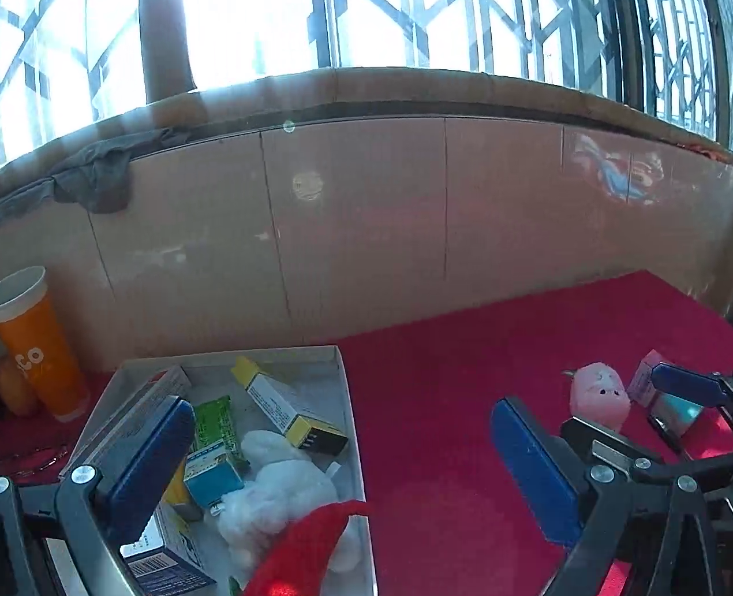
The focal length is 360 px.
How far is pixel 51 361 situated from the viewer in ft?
0.834

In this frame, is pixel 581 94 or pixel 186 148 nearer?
pixel 186 148

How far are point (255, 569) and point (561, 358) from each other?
371 millimetres

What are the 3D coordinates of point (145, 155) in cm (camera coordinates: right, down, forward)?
(-21.5, -14.0, 28.0)

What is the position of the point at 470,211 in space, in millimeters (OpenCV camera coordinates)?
(127, -103, 409)

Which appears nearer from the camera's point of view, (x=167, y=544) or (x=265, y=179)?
(x=167, y=544)

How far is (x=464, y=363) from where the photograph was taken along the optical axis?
0.379 metres

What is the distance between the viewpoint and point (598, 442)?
0.382ft

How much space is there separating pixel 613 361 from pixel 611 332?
59 millimetres

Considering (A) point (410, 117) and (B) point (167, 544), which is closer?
(B) point (167, 544)

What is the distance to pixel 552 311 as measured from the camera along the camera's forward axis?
1.475 feet

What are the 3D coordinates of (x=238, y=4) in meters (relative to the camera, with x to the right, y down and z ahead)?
(-0.160, -0.385, 0.325)

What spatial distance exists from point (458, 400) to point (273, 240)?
0.248m

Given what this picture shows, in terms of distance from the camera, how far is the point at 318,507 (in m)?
0.193

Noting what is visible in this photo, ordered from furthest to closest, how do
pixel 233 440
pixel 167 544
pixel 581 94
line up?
1. pixel 581 94
2. pixel 233 440
3. pixel 167 544

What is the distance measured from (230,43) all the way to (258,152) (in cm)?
20.4

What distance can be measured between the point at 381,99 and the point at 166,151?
0.773 feet

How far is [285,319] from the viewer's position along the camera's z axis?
1.321ft

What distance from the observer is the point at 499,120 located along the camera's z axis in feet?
1.203

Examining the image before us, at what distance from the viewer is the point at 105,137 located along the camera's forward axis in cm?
26.8

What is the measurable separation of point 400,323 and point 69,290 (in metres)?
0.410

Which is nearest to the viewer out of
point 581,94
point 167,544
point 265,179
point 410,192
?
point 167,544

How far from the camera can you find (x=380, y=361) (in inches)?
15.53
